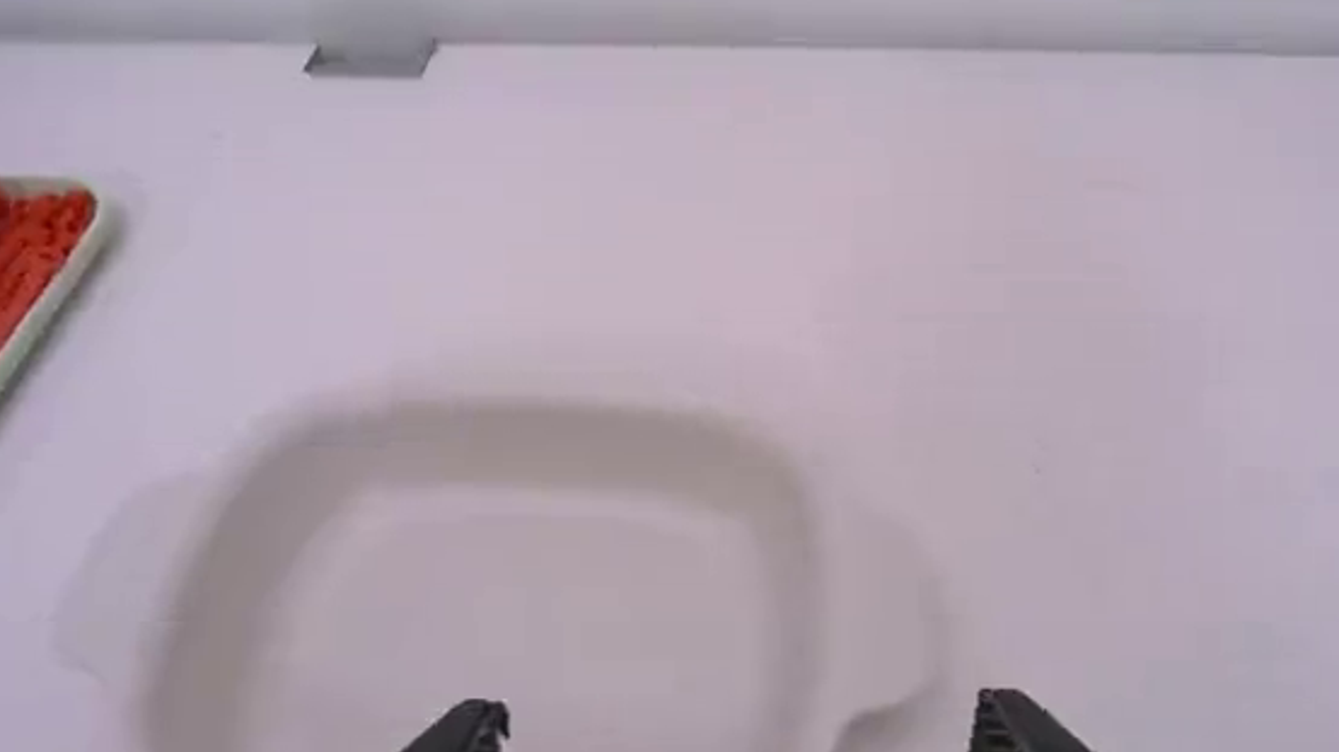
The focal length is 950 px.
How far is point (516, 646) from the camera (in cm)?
29.0
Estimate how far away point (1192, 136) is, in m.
0.45
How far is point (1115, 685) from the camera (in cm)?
28.3
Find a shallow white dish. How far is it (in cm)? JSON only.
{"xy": [641, 569], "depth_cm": 30.6}
